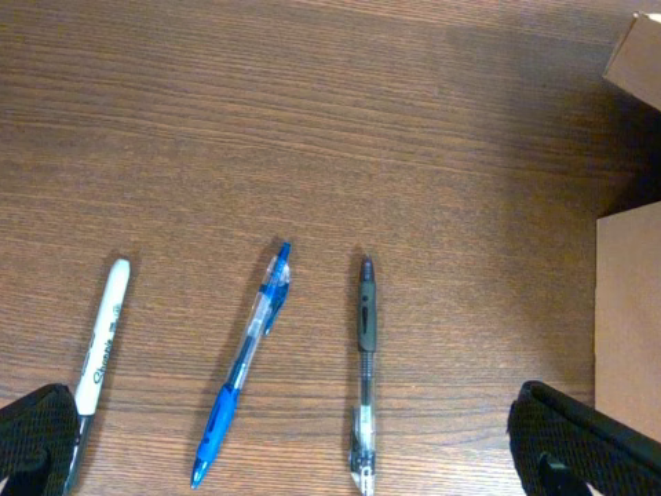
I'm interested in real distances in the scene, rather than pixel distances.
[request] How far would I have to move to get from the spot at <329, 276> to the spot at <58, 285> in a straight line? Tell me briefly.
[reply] About 6.3in apart.
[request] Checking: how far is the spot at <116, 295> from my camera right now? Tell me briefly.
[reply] Roughly 9.6in from the viewpoint.
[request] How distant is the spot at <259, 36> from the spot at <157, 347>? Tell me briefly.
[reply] ~8.2in
